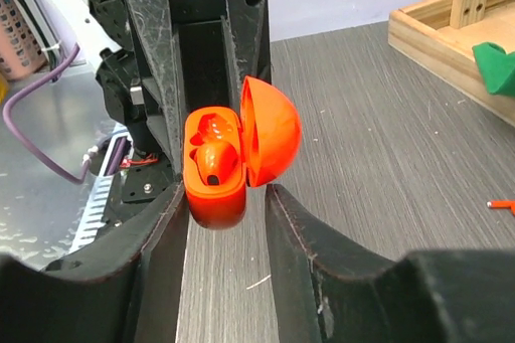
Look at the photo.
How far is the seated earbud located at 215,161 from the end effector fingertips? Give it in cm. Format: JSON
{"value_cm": 2.8}
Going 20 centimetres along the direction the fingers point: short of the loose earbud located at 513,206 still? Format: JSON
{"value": false}
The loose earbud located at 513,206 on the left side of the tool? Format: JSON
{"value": false}
